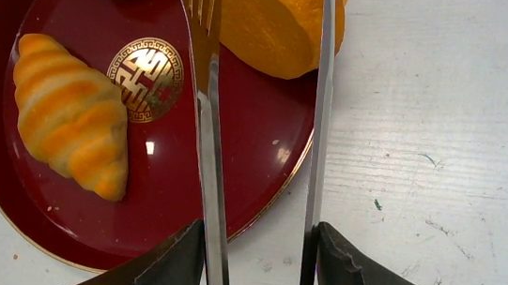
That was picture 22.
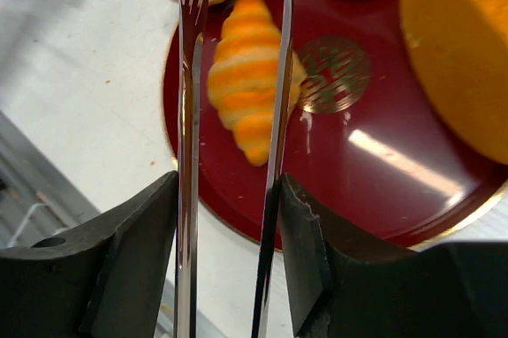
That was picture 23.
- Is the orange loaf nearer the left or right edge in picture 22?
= left
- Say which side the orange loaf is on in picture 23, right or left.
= right
